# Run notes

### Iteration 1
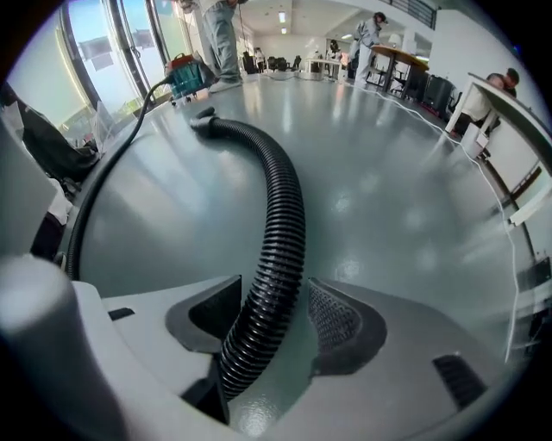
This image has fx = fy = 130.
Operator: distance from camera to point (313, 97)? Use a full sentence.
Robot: The camera sees point (313, 97) at a depth of 46.0 cm.
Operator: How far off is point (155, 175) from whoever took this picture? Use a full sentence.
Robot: Seen from the camera, point (155, 175) lies at a depth of 26.0 cm.

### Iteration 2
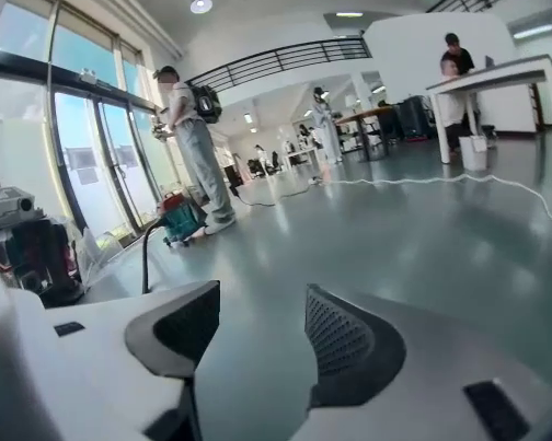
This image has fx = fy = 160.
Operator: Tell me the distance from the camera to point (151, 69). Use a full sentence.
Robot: The distance between the lens and point (151, 69) is 242.2 cm.
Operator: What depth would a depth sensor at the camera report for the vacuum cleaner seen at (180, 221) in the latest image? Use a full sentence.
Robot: The distance from the camera to the vacuum cleaner seen at (180, 221) in the latest image is 132.7 cm.
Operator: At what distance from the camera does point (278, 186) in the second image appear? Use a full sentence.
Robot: Point (278, 186) in the second image appears at a camera distance of 266.0 cm.
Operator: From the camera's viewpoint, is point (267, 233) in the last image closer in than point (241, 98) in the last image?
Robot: yes
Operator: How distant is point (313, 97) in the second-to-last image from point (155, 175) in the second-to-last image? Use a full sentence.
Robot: The vector from point (155, 175) in the second-to-last image to point (313, 97) in the second-to-last image has a length of 68.6 cm.
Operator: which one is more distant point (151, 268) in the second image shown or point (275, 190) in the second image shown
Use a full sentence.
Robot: Of the two, point (151, 268) in the second image shown and point (275, 190) in the second image shown, the farther is point (275, 190) in the second image shown.
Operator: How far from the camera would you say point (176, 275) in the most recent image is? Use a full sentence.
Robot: The photo places point (176, 275) in the most recent image at a depth of 90.3 cm.
